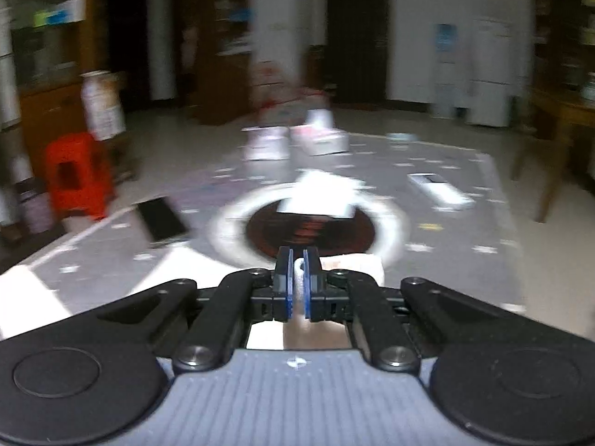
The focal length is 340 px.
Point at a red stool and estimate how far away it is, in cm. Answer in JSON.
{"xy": [77, 166], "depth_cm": 172.2}
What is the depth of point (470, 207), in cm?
60.7
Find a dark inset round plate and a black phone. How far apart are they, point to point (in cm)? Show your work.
Dark inset round plate: at (269, 228), depth: about 55.9 cm
Black phone: at (163, 224), depth: about 54.0 cm
Difference in the image plane: about 17.7 cm
Depth difference = 55.9 - 54.0 = 1.9 cm
Distance = sqrt(difference in the image plane^2 + depth difference^2) = sqrt(17.7^2 + 1.9^2) = 17.8 cm
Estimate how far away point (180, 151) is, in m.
3.05
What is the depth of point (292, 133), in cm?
106.8
